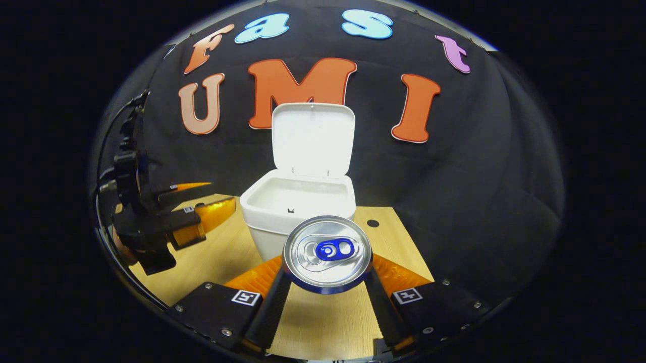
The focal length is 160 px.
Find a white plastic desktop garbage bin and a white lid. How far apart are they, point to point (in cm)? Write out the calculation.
White plastic desktop garbage bin: at (304, 190), depth ≈ 39.4 cm
White lid: at (313, 126), depth ≈ 32.0 cm
Difference in the image plane ≈ 15.7 cm
Depth difference = 39.4 - 32.0 = 7.4 cm
Straight-line distance = √(difference in the image plane² + depth difference²) = √(15.7² + 7.4²) = 17.4 cm
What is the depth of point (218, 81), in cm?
36.2
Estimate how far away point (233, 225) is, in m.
0.51
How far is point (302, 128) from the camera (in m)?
0.32
